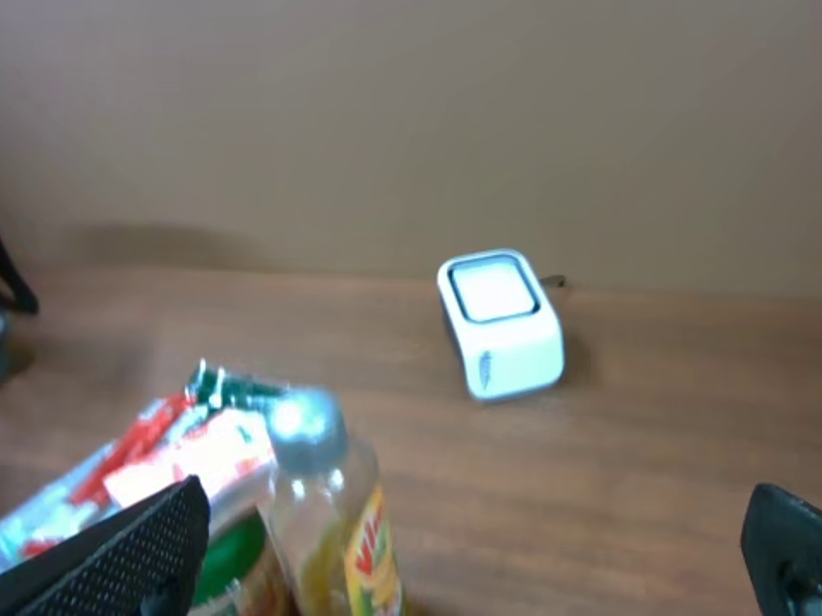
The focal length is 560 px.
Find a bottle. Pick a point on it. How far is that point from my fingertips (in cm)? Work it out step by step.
Where the fingertips would meet: pixel (474, 510), depth: about 9.5 cm
Bottle: pixel (327, 521), depth: about 23.7 cm
Ahead = object depth - fingertip depth = 23.7 - 9.5 = 14.2 cm
Right of the fingertips: about -6.3 cm
Down from the fingertips: about 5.7 cm
Distance = sqrt(ahead^2 + right^2 + down^2) = sqrt(14.2^2 + (-6.3)^2 + 5.7^2) = 16.5 cm
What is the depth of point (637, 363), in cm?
52.2
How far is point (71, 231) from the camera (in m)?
0.875
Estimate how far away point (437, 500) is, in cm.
39.4
